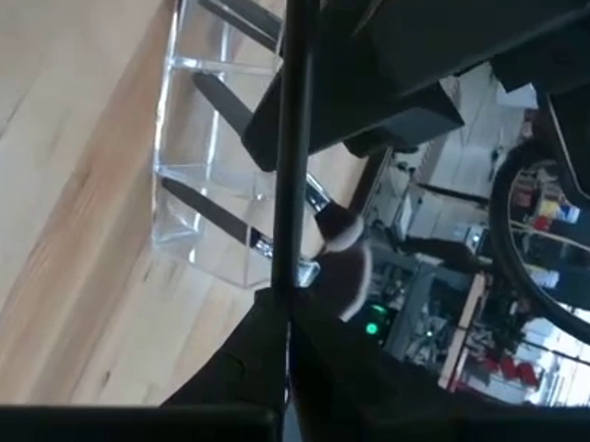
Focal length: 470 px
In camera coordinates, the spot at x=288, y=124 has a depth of 10 centimetres.
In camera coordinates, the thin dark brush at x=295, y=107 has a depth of 10 centimetres.
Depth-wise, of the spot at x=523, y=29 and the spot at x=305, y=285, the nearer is the spot at x=523, y=29.
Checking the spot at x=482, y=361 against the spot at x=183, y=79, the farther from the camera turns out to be the spot at x=482, y=361.
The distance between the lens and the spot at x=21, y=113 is 21 centimetres.
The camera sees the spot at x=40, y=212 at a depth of 23 centimetres.
